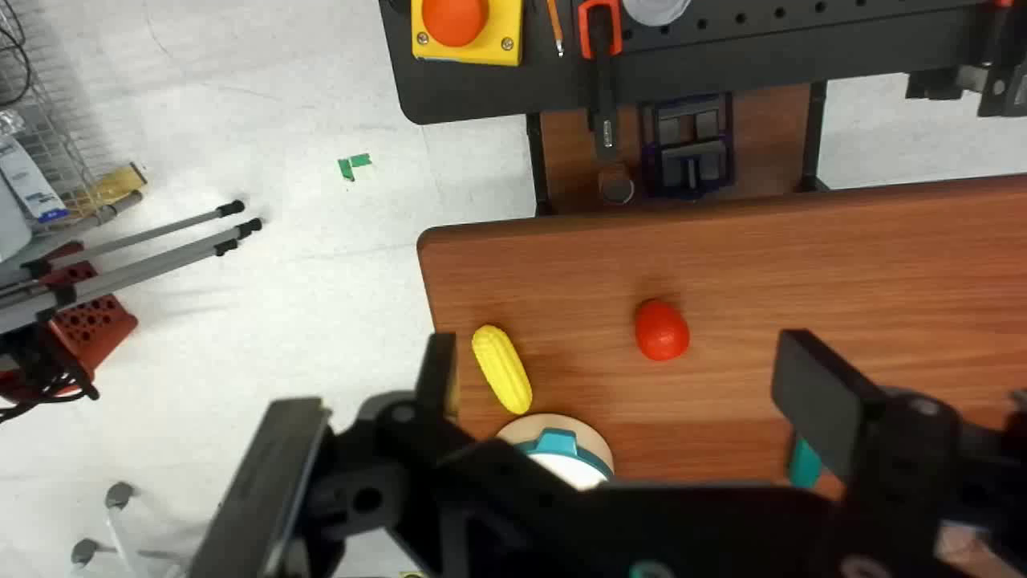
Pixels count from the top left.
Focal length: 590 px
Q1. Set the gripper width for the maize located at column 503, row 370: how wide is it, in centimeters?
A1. 3.4 cm

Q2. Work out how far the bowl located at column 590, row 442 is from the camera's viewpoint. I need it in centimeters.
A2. 52.3 cm

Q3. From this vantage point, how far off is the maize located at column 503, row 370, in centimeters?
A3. 48.8 cm

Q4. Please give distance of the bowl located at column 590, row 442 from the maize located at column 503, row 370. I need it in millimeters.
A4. 109 mm

